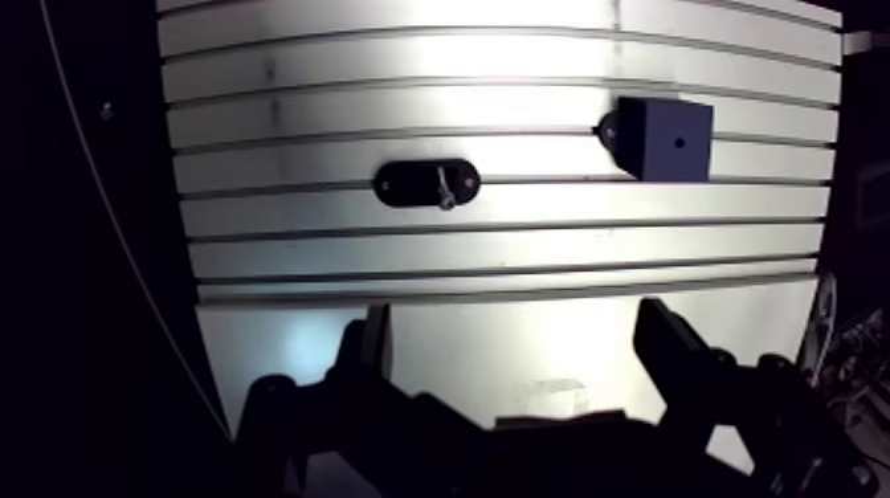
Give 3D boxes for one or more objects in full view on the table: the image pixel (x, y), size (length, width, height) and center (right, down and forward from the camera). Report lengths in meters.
1. dark blue box: [657, 139], [0.085, 0.074, 0.071], [0.210, -0.112, 0.462] m
2. black oval plate: [408, 183], [0.102, 0.043, 0.020], [-0.018, -0.064, 0.495] m

